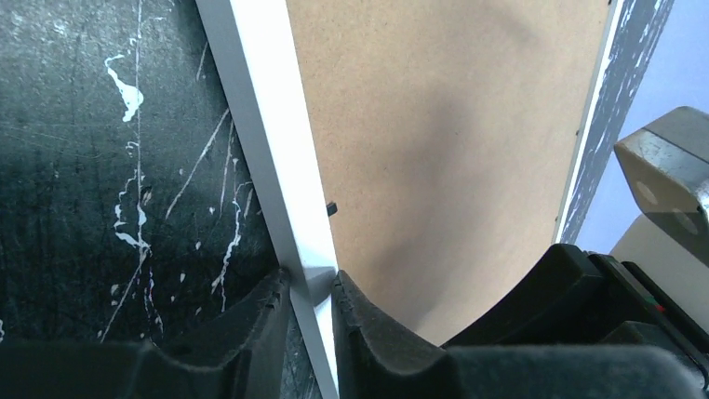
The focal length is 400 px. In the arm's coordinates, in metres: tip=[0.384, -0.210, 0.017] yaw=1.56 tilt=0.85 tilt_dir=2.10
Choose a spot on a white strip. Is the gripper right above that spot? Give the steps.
White strip: at (597, 78)
Going straight down, the gripper lands at: (306, 275)
Offset right in the picture ≈ 0.348 m
Offset up in the picture ≈ 0.040 m
Picture right, in the arm's axes = (cos(yaw), sin(yaw)) = (cos(1.56), sin(1.56)) = (0.011, 1.000)
Picture up, in the arm's axes = (-sin(yaw), cos(yaw)) = (-1.000, 0.011)
Move = offset right * picture right + offset up * picture up = 0.348 * (0.011, 1.000) + 0.040 * (-1.000, 0.011) = (-0.036, 0.348) m
Goal = tip + move = (0.384, -0.210) + (-0.036, 0.348) = (0.348, 0.138) m
Length of the move = sqrt((-0.036)^2 + 0.348^2) = 0.350 m
Lined up (within 0.02 m)? 0.350 >= 0.02, so no
